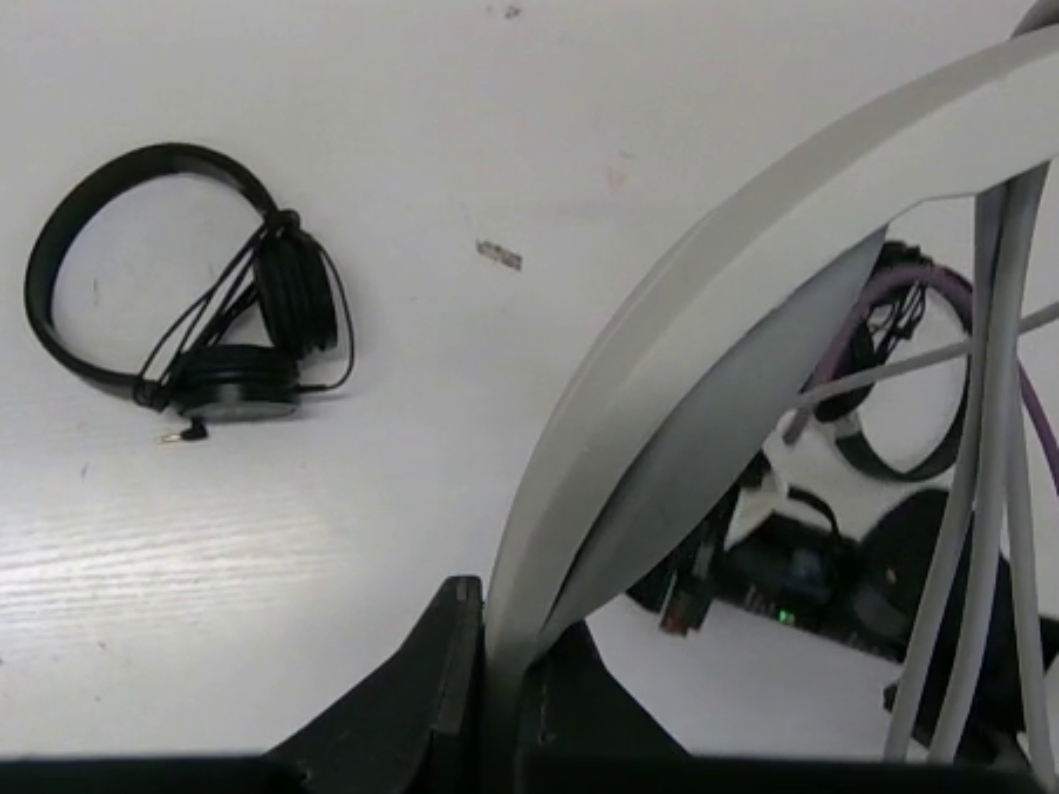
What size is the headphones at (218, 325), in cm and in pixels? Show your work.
True span ≈ 17.1 cm
Endpoints: (72, 193), (298, 397)
Apparent span = √((298 - 72)² + (397 - 193)²) = 304 px
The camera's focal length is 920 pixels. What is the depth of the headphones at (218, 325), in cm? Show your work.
Depth = focal length · true span / apparent span = 920 · 17.1 / 304 = 51.8 cm
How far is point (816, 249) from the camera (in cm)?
9.0
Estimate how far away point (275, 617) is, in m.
0.53
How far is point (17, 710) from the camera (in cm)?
49.2
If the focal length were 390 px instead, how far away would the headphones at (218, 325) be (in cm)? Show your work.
Depth = focal length · true span / apparent span = 390 · 17.1 / 304 = 21.9 cm
